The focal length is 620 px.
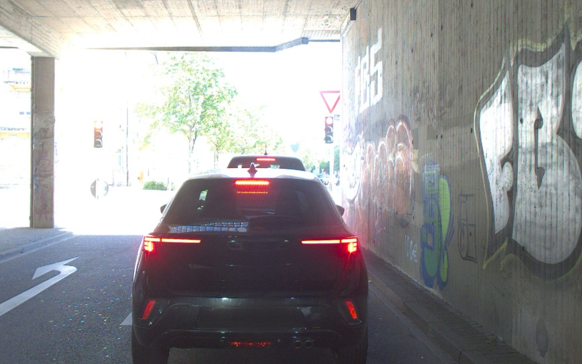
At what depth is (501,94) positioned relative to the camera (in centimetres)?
571

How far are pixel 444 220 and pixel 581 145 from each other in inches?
124

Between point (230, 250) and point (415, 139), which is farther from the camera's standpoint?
point (415, 139)

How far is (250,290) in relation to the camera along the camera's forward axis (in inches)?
169

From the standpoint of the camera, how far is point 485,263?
6.04 meters

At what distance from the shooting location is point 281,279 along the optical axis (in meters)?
4.22

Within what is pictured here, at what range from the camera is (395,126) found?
9.91 m

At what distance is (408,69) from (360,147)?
4.24m

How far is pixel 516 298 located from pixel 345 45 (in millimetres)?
10778

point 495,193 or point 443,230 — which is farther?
point 443,230

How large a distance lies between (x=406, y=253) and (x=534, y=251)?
4.27 m

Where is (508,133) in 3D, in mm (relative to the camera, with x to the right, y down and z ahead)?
(1921, -410, 5541)

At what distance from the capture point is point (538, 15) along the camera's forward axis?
4.96 m

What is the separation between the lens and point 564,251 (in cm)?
458

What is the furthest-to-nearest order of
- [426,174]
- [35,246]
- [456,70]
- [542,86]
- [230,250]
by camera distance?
1. [35,246]
2. [426,174]
3. [456,70]
4. [542,86]
5. [230,250]

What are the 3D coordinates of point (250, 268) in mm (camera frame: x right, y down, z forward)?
(-276, 562, 4298)

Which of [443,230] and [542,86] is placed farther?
[443,230]

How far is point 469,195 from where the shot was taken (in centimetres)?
648

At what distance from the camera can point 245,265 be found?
4.28 metres

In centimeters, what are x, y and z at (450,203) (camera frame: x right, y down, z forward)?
(181, 23, 713)

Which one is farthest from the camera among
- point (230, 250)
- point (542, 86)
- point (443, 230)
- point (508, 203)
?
point (443, 230)

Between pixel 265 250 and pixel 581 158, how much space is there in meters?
2.26

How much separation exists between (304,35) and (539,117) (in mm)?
11712
